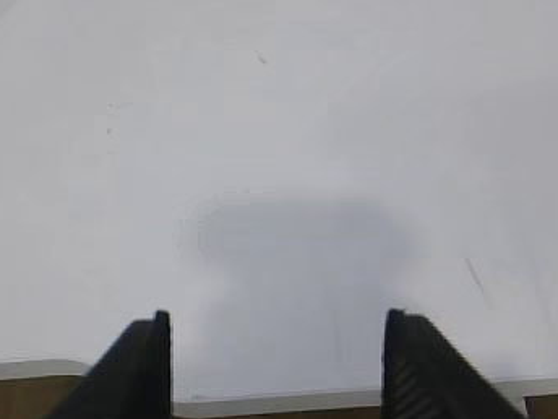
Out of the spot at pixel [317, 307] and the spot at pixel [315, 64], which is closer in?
spot at pixel [317, 307]
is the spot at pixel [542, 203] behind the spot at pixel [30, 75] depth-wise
No
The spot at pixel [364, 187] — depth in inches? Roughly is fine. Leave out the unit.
15
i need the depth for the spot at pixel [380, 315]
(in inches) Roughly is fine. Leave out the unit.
14
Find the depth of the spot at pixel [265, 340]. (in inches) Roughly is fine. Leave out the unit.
14
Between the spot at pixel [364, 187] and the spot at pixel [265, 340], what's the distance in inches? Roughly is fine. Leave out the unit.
4
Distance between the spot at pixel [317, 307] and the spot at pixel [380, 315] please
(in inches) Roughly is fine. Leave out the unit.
1
